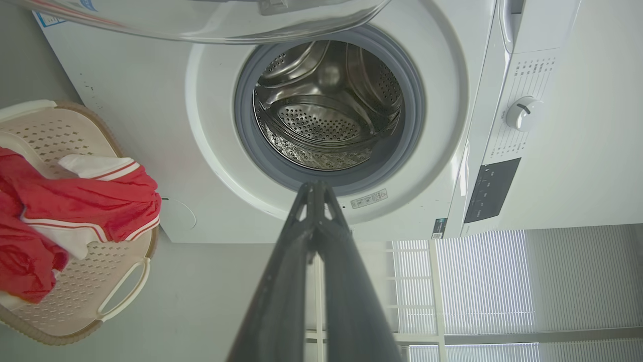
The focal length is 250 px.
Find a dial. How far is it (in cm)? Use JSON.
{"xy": [523, 114], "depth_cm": 39.7}
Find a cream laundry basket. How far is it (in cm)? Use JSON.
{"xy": [50, 129], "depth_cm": 36.2}
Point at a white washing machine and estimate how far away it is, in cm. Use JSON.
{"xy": [211, 108], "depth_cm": 45.8}
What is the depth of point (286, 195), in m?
0.563
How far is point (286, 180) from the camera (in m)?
0.541
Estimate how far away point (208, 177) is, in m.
0.530
